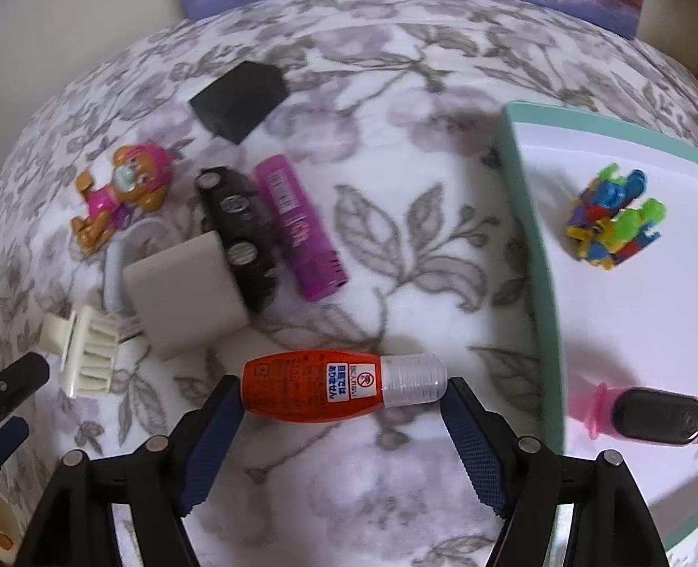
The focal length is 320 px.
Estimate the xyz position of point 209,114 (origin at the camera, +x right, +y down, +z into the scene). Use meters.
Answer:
(-0.081, -0.100, 0.156)

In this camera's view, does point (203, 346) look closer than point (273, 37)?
Yes

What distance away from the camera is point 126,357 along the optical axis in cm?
14.2

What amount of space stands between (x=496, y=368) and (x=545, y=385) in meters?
0.023

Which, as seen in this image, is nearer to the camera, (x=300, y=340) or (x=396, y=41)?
(x=300, y=340)

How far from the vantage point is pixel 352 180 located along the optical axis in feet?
0.506

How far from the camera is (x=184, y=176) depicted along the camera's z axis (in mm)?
174

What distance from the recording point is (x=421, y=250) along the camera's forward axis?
139mm

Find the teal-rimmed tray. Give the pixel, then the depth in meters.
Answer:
(535,266), 0.112 meters

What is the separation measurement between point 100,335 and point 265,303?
99 mm

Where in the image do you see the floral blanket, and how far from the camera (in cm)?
[412,198], 14.7 cm

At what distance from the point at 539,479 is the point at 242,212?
0.137 m

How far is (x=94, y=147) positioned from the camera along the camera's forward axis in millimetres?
214

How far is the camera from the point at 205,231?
0.157 m

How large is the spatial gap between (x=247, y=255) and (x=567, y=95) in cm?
23.6

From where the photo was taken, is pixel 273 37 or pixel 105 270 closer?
pixel 105 270

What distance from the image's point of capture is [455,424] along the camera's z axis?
97 millimetres

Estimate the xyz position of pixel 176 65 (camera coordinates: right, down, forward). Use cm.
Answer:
(-17.3, -22.6, 23.4)

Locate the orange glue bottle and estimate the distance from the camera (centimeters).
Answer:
(312,386), 10.1 centimeters

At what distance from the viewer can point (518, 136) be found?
0.140m
